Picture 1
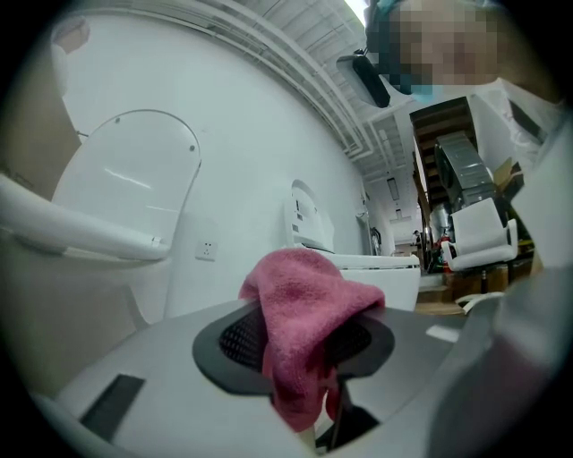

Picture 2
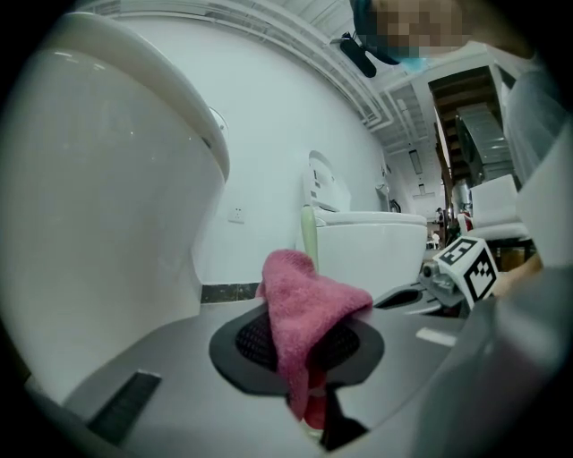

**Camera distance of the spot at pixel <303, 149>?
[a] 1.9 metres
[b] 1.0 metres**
b

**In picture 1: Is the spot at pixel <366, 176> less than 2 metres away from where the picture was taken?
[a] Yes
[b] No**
b

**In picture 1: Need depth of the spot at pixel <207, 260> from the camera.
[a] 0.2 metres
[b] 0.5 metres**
b

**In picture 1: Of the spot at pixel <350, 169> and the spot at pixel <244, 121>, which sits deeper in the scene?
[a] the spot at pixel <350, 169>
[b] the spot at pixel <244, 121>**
a

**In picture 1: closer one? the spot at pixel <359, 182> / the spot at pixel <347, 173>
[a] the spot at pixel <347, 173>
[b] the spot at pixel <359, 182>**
a

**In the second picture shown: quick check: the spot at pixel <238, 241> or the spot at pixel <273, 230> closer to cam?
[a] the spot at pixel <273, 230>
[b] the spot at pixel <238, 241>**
b

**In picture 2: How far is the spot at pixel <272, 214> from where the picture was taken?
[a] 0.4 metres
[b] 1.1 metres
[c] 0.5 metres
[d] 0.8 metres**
d

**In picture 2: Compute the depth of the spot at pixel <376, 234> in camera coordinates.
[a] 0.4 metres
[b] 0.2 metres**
a

